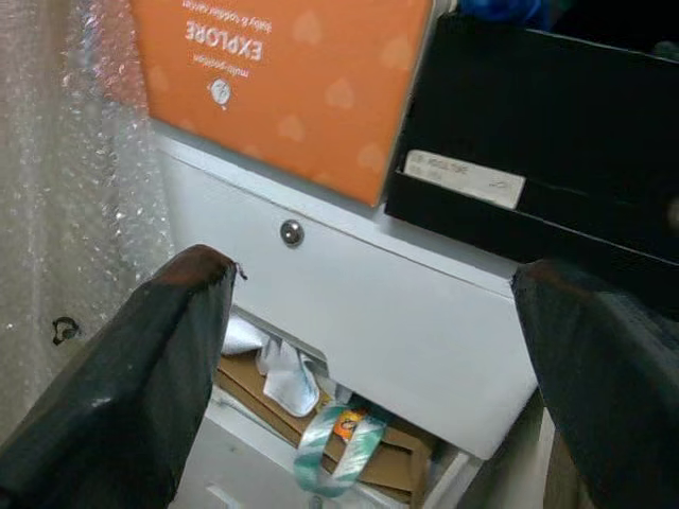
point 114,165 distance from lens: 13.6 in
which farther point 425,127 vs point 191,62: Point 191,62
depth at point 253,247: 14.8 in
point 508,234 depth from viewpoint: 10.5 in
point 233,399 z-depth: 19.0 in
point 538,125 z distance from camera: 9.2 in
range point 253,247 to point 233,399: 8.1 in
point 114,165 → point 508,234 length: 11.9 in
